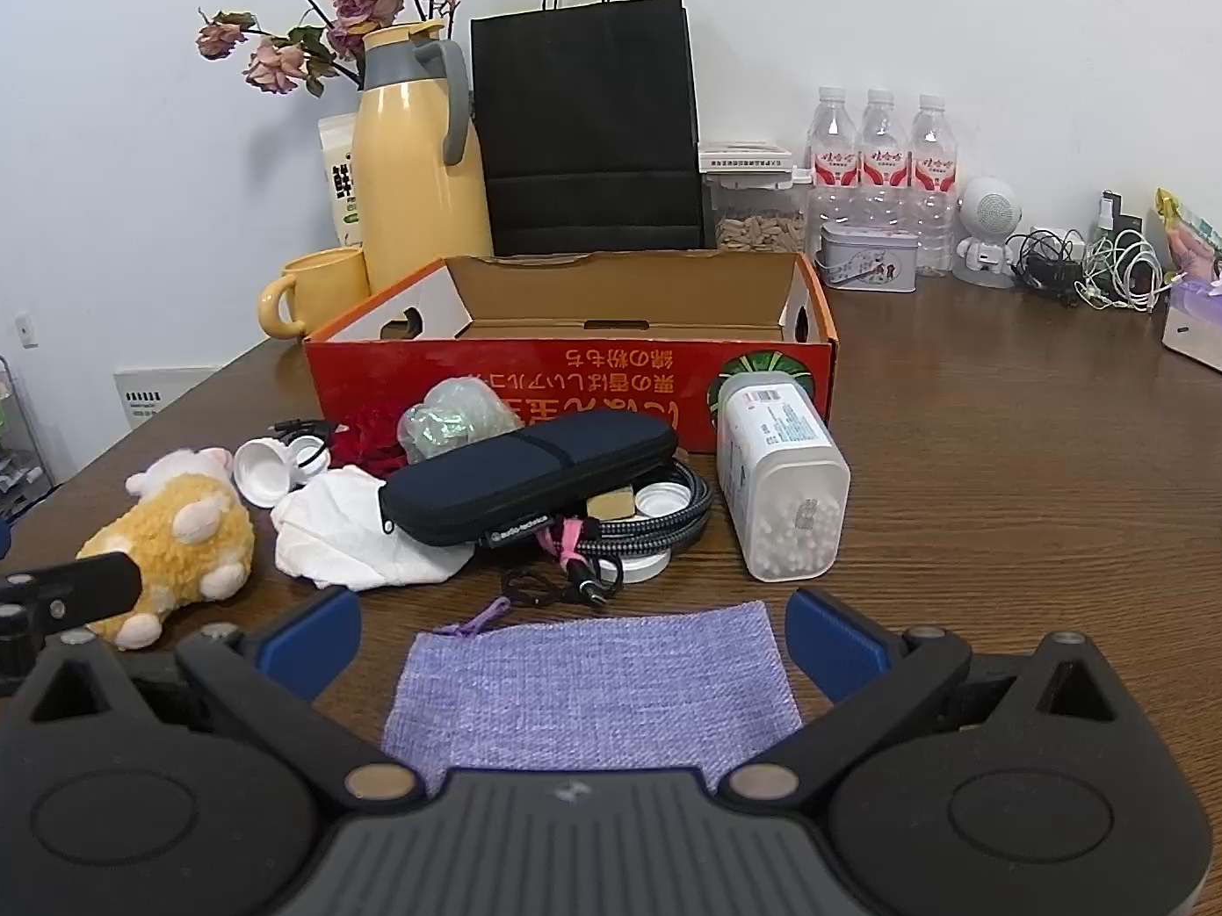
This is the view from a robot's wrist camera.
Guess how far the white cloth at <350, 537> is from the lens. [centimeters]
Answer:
around 30.7 centimeters
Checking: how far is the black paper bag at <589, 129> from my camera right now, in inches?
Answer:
around 26.6 inches
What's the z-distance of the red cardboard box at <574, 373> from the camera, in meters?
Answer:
around 0.367 meters
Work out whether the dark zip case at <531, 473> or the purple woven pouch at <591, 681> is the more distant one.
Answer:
the dark zip case
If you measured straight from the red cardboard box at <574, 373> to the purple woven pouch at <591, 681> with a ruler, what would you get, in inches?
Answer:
around 7.3 inches
